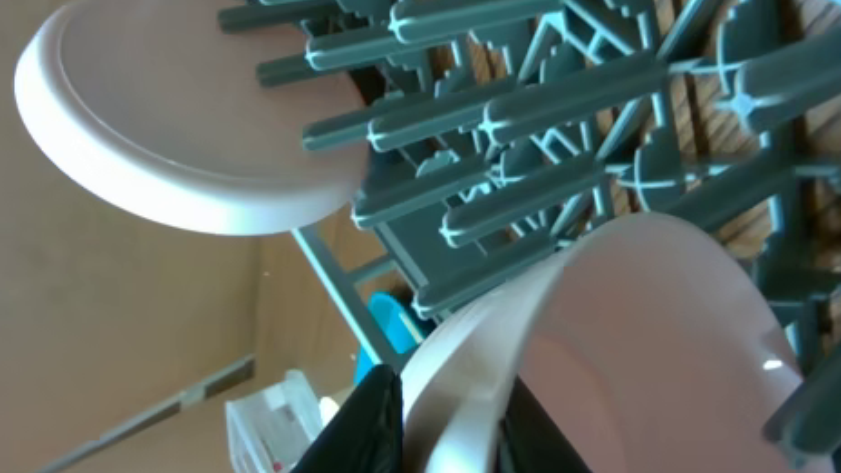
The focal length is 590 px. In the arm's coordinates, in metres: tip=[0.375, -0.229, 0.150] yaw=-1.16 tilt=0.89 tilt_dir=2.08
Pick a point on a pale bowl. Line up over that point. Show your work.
Pale bowl: at (647, 334)
Going straight down, the gripper lands at: (830, 147)
Error right in the image ~ -0.001 m
Error up in the image ~ -0.026 m
Image right, in the arm's axes = (cos(yaw), sin(yaw)) = (cos(-1.16), sin(-1.16)) = (0.399, -0.917)
Image up, in the arm's axes = (-sin(yaw), cos(yaw)) = (0.917, 0.399)
Move = error right * image right + error up * image up = -0.001 * (0.399, -0.917) + (-0.026) * (0.917, 0.399) = (-0.024, -0.009) m
Goal = tip + move = (0.375, -0.229) + (-0.024, -0.009) = (0.351, -0.238) m
Length of the move = sqrt((-0.024)**2 + (-0.009)**2) = 0.026 m
Lined up before moving (within 0.02 m)? 0.026 >= 0.02, so no
